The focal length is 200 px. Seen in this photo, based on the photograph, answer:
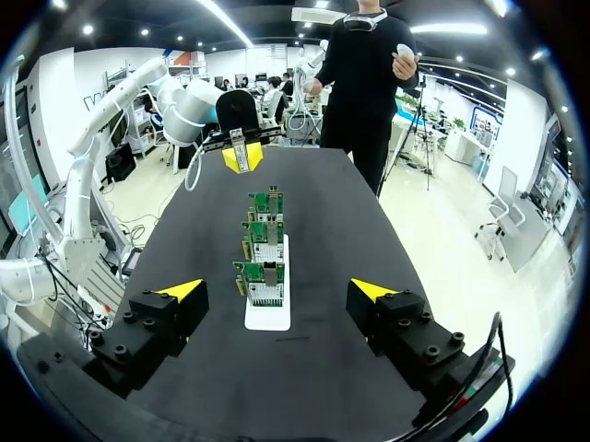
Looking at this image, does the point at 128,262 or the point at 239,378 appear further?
the point at 128,262

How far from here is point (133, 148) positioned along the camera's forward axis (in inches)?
108.36

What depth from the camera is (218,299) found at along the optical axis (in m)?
0.337

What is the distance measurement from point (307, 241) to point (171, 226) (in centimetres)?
37.9

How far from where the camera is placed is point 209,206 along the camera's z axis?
0.550 m

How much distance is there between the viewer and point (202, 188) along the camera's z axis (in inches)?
24.56

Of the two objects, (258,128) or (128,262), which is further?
(128,262)

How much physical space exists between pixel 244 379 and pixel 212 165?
2.430 feet

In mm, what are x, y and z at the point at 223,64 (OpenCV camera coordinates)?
(-1719, -4273, 4104)

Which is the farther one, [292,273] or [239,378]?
[292,273]

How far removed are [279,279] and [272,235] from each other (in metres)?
0.076

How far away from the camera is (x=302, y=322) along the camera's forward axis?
0.996 feet

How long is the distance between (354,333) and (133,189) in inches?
113.89

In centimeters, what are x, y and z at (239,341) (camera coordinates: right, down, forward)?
(-7.7, 21.5, 27.7)

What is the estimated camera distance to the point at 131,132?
2523mm

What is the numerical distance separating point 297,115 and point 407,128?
1475mm

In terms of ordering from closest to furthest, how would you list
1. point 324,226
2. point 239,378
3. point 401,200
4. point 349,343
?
point 239,378 < point 349,343 < point 324,226 < point 401,200

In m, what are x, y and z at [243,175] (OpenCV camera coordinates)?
(-0.144, -0.143, 0.677)

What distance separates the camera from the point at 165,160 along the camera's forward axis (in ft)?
8.694

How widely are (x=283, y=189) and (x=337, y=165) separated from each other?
270 mm

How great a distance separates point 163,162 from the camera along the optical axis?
8.569ft

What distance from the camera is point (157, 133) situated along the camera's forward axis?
103.09 inches

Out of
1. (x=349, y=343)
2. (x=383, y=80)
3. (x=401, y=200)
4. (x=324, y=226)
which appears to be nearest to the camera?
(x=349, y=343)
